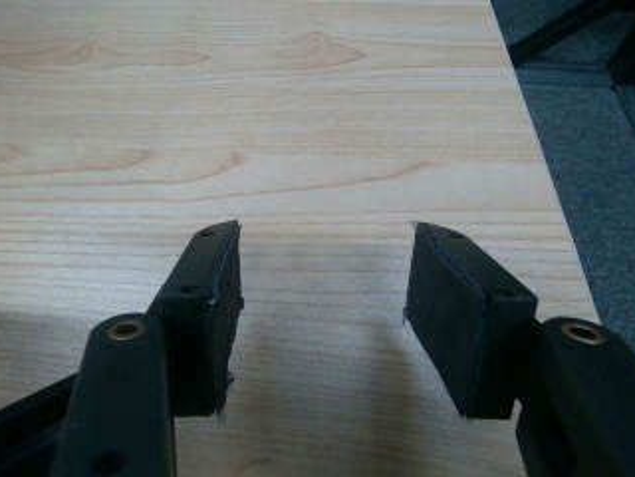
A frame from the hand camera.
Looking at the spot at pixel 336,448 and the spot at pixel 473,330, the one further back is the spot at pixel 336,448.
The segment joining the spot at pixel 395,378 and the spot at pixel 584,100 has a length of 49 inches.
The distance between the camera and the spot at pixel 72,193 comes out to 6 inches.
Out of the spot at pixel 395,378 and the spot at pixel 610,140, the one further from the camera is the spot at pixel 610,140.
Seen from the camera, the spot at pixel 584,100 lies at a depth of 44 inches.
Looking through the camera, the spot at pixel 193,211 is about 6 inches away.
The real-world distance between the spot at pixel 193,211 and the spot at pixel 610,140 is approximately 46 inches.
